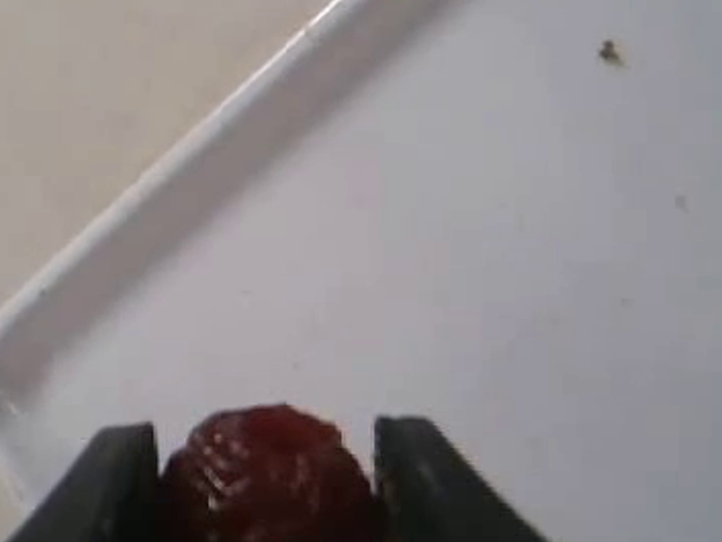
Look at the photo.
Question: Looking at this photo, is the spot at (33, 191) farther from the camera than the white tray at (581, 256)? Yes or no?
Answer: yes

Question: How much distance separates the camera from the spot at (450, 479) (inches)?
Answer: 4.0

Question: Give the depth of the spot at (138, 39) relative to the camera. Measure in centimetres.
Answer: 27.5

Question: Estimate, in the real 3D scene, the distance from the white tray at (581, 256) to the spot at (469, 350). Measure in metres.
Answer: 0.035

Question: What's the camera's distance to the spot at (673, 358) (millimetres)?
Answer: 238

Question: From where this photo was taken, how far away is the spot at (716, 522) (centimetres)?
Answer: 23.6

